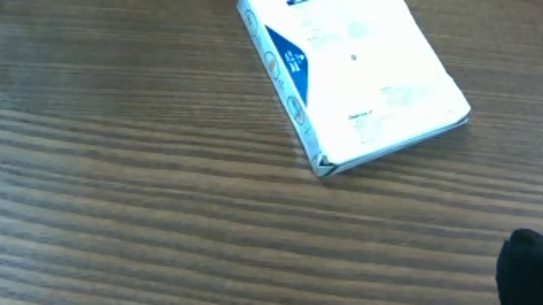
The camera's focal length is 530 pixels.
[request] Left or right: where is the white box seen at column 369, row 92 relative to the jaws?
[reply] Right
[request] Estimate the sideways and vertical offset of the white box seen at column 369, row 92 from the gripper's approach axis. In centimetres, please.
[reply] 6.5 centimetres to the right and 4.5 centimetres down
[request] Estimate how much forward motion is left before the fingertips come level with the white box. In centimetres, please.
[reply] 15.0 centimetres
